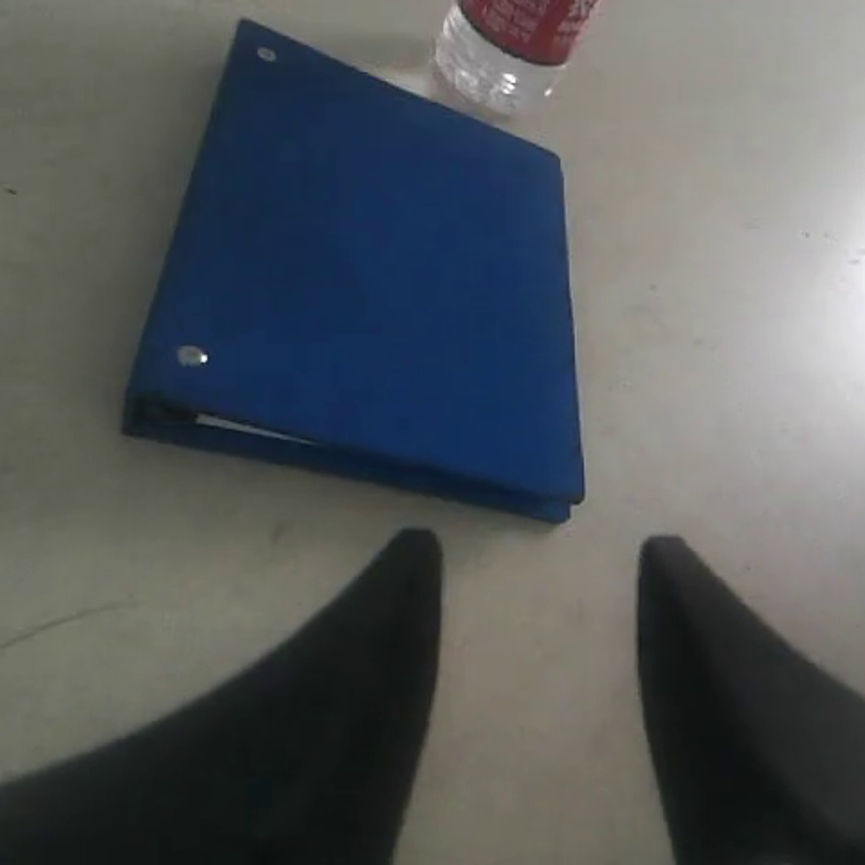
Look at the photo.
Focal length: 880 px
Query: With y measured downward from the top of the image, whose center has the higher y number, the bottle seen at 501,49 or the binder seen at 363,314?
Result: the binder
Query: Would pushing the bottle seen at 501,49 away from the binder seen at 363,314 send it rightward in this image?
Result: yes
